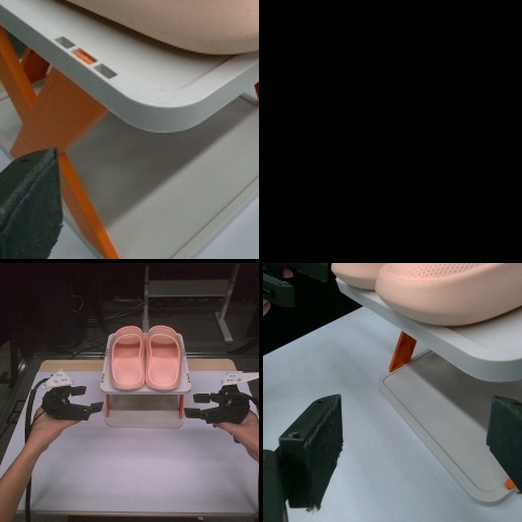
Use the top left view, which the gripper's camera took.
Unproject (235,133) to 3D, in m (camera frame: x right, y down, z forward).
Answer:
(0.108, 0.004, 0.345)

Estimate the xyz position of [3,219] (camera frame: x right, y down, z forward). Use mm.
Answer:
(-24, 17, 68)

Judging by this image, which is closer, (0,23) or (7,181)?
(7,181)

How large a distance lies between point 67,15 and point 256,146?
0.774 feet

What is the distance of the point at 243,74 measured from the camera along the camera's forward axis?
0.137m

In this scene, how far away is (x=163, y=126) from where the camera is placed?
0.126 m

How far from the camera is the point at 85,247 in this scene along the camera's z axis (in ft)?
0.873

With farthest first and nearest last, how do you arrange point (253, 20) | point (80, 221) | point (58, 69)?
1. point (80, 221)
2. point (58, 69)
3. point (253, 20)

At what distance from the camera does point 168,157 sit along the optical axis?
0.322 metres

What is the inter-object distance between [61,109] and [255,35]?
10.0 centimetres

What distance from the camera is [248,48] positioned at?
0.430 feet

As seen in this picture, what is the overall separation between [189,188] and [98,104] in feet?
0.560

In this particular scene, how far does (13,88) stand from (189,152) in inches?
6.81

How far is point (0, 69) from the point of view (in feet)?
0.714

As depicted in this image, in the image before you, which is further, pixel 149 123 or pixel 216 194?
pixel 216 194

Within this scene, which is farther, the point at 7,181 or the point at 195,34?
the point at 195,34

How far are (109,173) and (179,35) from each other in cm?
19.2

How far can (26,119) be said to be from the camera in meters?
0.229

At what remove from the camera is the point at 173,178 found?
0.305 m

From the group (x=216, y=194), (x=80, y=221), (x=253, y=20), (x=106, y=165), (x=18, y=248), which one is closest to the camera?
(x=18, y=248)

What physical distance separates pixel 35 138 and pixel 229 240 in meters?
0.168

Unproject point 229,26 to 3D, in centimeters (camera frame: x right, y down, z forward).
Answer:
(3.7, -3.8, 12.6)

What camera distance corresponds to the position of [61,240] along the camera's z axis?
0.271m
